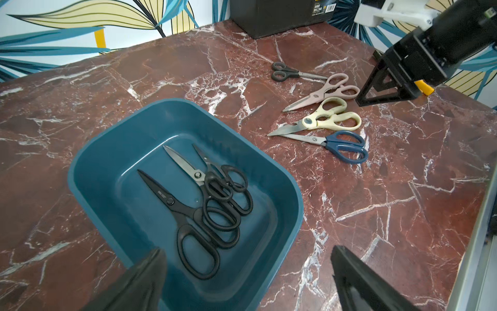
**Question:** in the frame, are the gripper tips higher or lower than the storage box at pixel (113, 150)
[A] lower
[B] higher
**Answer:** A

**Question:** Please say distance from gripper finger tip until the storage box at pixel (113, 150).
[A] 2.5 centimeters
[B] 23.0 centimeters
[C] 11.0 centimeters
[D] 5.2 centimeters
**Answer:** B

